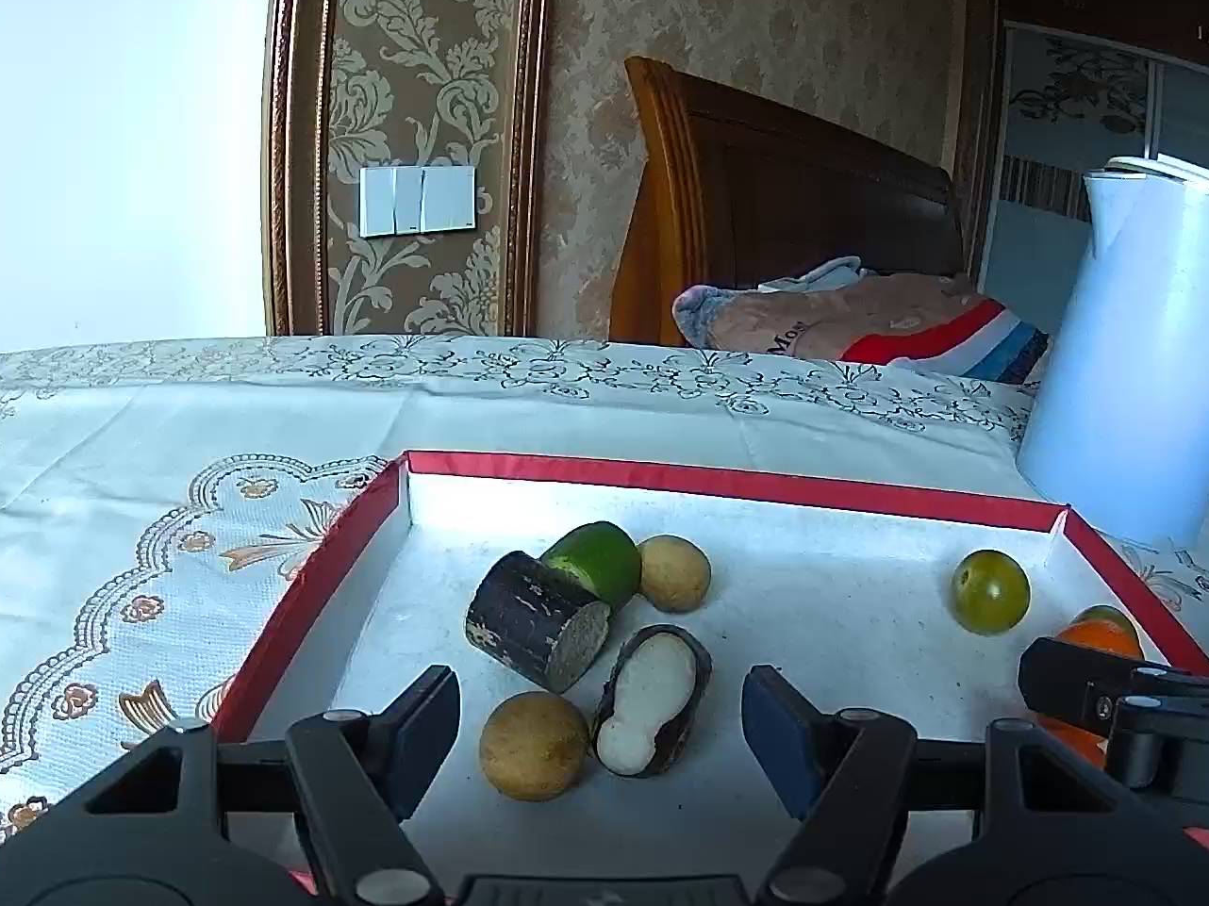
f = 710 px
How far are the red-rimmed white tray at (x=704, y=478) and the white electric kettle at (x=1157, y=355) from each other (cm)? Return JSON.
Answer: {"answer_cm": 29.6}
Before I do anything, I need to know how wide the tan round fruit at (x=535, y=747) is. (in cm) Return JSON.
Answer: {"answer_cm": 2.8}
Looking at this photo, is the tan round fruit at (x=535, y=747) or the white electric kettle at (x=1157, y=355) farther from where the picture was taken? Return JSON.
Answer: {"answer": "white electric kettle"}
